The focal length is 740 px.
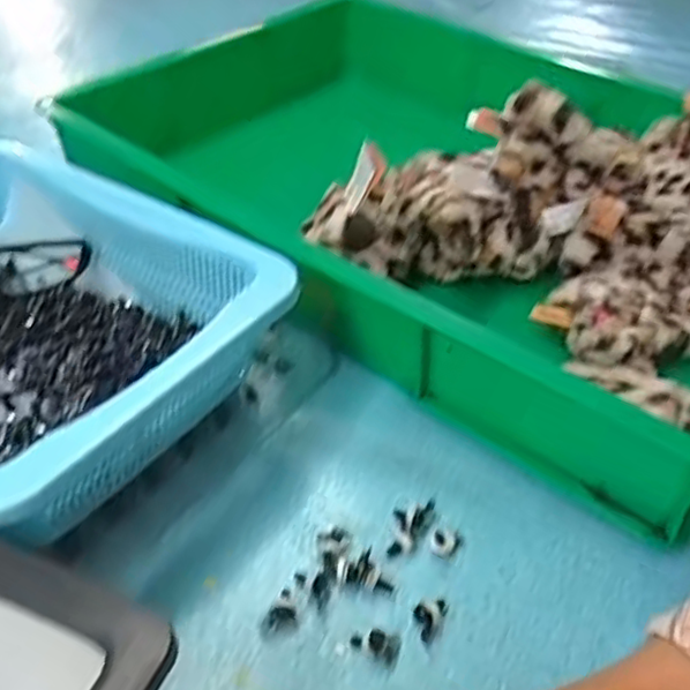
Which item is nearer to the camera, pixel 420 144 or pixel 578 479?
pixel 578 479

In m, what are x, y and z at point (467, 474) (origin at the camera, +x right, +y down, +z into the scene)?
(0.070, 0.075, 0.415)

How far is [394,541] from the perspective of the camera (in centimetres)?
37.5

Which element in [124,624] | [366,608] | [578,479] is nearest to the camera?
[124,624]

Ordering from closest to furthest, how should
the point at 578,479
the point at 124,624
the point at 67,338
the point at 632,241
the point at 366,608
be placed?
the point at 124,624, the point at 366,608, the point at 578,479, the point at 67,338, the point at 632,241

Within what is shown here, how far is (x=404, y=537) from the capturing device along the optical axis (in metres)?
0.371

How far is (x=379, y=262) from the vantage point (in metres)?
0.481

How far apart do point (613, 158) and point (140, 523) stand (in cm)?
43.1

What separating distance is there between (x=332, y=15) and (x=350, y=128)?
0.116 meters

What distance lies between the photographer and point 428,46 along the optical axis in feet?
2.354

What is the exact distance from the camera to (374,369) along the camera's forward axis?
0.473 meters

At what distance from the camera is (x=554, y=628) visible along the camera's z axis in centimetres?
34.1

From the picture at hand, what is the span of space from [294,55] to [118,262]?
0.375 metres

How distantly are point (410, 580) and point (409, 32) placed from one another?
0.549 m

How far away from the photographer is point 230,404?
0.446 m

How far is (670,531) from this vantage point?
0.359 m

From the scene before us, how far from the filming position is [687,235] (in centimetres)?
47.3

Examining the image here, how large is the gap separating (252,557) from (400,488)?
0.297 feet

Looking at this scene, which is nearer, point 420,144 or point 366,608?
point 366,608

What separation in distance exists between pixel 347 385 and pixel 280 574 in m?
0.141

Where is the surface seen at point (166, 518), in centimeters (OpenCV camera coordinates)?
(-9.5, 9.4, 39.1)

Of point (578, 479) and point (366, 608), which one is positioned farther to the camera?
point (578, 479)

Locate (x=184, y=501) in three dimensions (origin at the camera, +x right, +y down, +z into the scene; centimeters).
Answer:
(-8.8, 8.6, 39.9)
